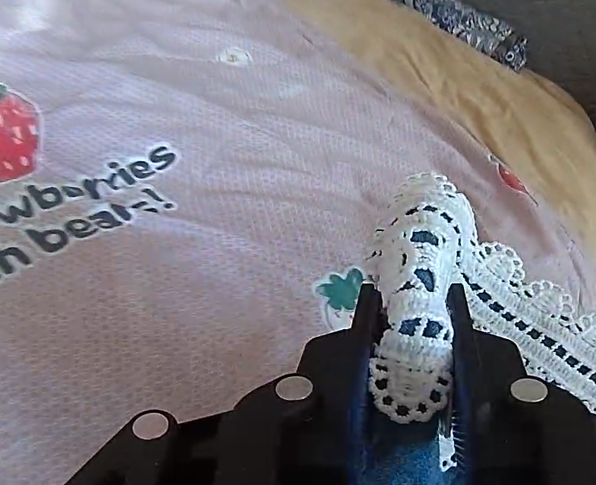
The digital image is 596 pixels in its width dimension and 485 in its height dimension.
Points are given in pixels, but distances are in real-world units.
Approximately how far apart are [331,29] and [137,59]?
34.9 cm

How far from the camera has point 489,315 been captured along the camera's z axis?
0.412ft

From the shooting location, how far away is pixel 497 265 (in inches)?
5.19

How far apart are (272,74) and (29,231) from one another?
0.909 ft

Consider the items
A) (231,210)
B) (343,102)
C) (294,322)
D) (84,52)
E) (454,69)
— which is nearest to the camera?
(294,322)

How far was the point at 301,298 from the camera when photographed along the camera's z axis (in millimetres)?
272

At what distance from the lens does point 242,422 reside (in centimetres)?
7.4

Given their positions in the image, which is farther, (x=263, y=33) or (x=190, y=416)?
(x=263, y=33)

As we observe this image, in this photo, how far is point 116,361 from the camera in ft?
0.68

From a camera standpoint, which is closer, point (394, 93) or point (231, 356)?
point (231, 356)

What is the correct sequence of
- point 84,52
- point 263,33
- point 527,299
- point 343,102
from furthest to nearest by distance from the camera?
point 263,33
point 343,102
point 84,52
point 527,299

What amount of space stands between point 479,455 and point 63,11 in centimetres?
46.6

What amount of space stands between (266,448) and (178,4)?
1.649ft

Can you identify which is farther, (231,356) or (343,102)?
(343,102)

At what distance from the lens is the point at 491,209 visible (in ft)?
1.32

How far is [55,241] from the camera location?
23.5 cm

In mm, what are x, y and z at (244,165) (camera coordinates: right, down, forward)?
(-40, -54, 332)

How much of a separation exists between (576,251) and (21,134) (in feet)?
1.61

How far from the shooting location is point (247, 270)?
274 mm

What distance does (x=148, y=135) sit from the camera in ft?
1.04

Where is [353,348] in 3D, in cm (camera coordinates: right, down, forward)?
(1.1, 2.1, 9.2)

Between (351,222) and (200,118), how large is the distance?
0.14m

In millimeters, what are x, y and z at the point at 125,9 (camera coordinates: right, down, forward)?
(-188, -224, 412)
